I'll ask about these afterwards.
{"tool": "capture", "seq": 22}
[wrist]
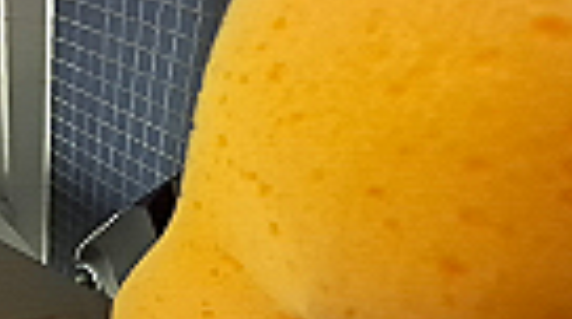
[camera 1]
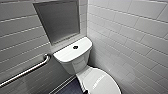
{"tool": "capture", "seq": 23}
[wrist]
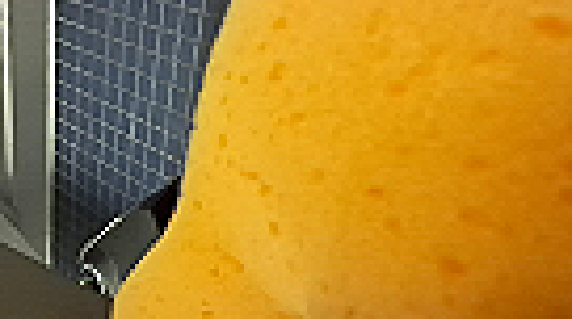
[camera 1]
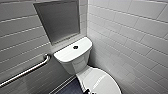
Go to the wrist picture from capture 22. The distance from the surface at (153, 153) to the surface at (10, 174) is 0.48 m.
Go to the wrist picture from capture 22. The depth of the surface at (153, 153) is 0.81 m.
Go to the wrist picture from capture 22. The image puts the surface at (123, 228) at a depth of 0.49 m.
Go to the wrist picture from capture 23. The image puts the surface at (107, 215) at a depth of 0.95 m.
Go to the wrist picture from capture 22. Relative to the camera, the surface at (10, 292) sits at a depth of 0.20 m.
